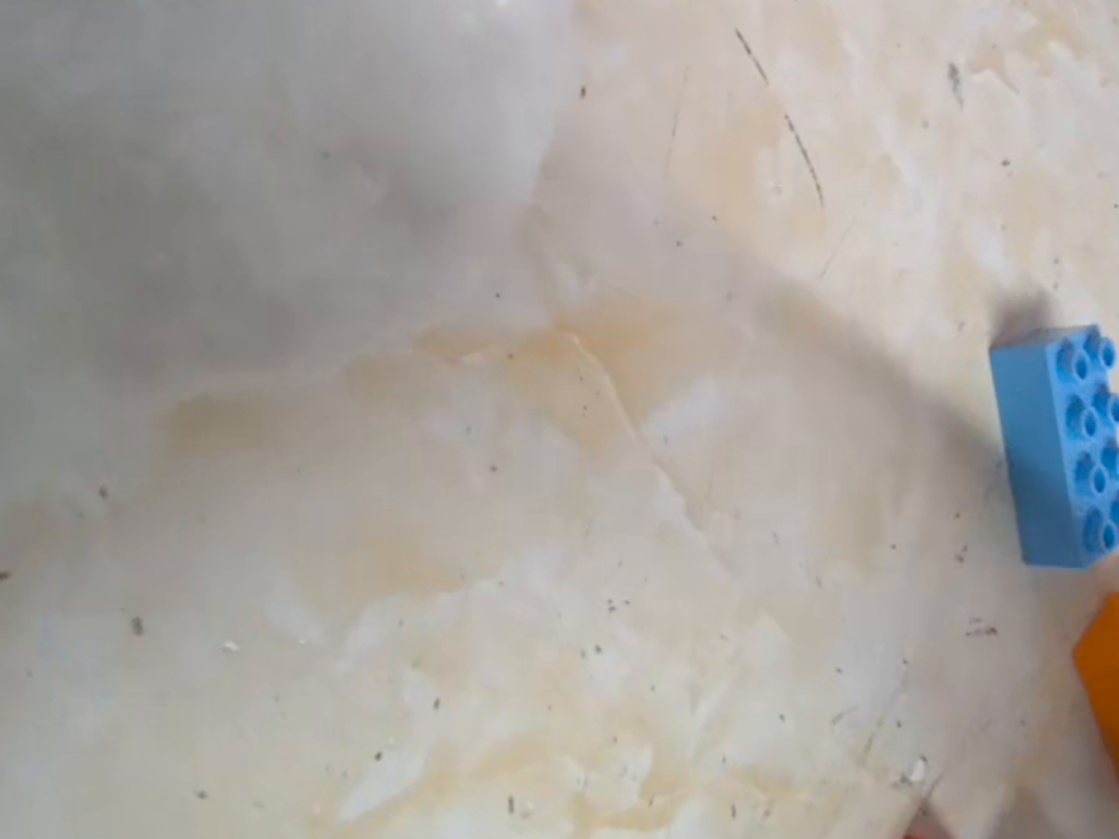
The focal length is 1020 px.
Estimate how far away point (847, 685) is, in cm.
26.1
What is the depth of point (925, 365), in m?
0.289
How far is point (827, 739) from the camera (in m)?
0.256
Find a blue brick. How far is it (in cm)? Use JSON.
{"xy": [1044, 370], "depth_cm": 29.7}
